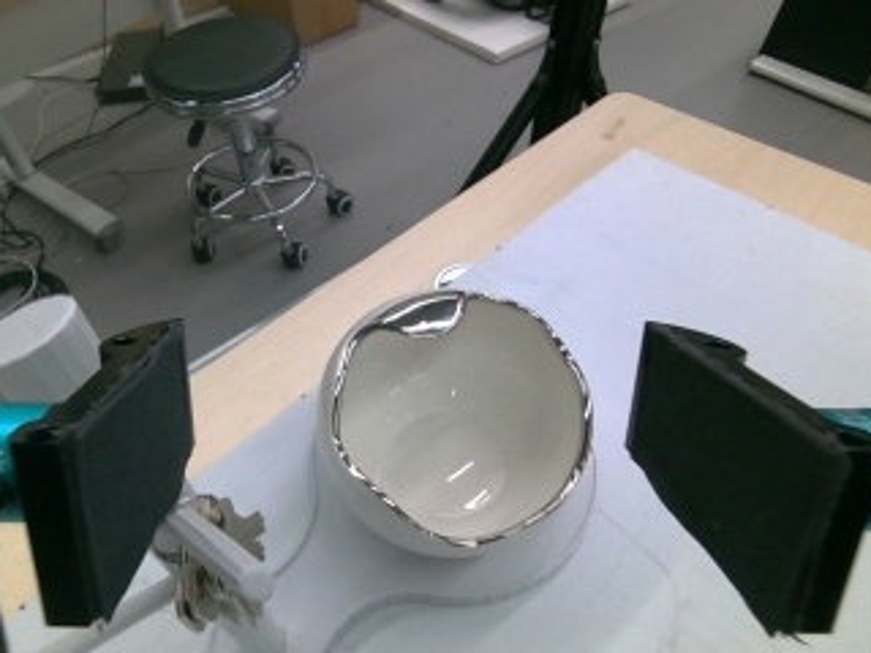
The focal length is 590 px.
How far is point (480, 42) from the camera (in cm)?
194.3
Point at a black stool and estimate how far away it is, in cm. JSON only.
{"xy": [227, 69], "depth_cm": 109.4}
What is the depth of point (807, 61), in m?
1.689
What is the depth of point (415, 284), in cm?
48.2
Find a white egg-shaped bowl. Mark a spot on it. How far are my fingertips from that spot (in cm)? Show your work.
Where the fingertips would meet: at (404, 365), depth: about 11.4 cm
White egg-shaped bowl: at (458, 420), depth: about 35.1 cm
Ahead = object depth - fingertip depth = 35.1 - 11.4 = 23.7 cm
Right of the fingertips: about 5.2 cm
Down from the fingertips: about 4.8 cm
Straight-line distance = sqrt(ahead^2 + right^2 + down^2) = sqrt(23.7^2 + 5.2^2 + 4.8^2) = 24.7 cm
